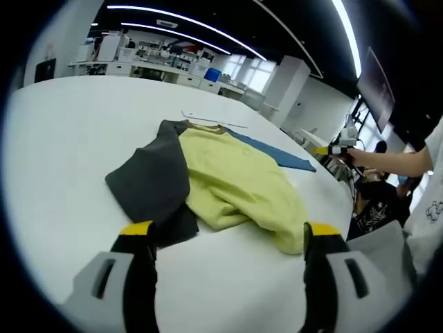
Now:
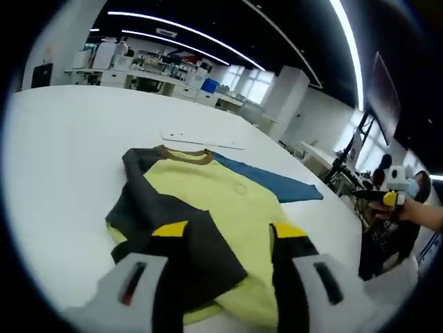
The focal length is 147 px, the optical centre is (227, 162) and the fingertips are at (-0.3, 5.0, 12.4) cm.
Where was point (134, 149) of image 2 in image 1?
[167, 120]
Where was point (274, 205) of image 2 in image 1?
[274, 166]
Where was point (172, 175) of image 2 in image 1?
[197, 139]
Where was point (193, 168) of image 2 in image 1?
[212, 135]
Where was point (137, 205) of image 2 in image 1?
[170, 158]
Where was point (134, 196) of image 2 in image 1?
[169, 152]
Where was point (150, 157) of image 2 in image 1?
[180, 126]
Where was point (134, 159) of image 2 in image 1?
[170, 125]
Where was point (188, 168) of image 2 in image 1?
[208, 135]
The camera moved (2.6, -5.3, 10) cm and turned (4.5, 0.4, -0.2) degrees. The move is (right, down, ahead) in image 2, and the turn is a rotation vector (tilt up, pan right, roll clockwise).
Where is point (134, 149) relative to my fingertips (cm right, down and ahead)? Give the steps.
In image 1: (167, 120)
Lens distortion: too large to triangulate
Estimated depth ~ 23.9 cm
Right of the camera ~ -17.9 cm
Down from the camera ~ -2.5 cm
Offset = (right, down, depth) - fingertips = (-17.9, -2.5, 23.9) - (-0.3, 5.0, 12.4) = (-17.6, -7.5, 11.5) cm
Between the fingers? no
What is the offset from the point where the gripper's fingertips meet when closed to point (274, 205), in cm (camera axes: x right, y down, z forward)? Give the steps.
In image 1: (274, 166)
Lens distortion: too large to triangulate
Estimated depth ~ 29.7 cm
Right of the camera ~ 10.1 cm
Down from the camera ~ 9.4 cm
Offset = (right, down, depth) - fingertips = (10.1, 9.4, 29.7) - (-0.3, 5.0, 12.4) = (10.4, 4.4, 17.3) cm
Between the fingers? no
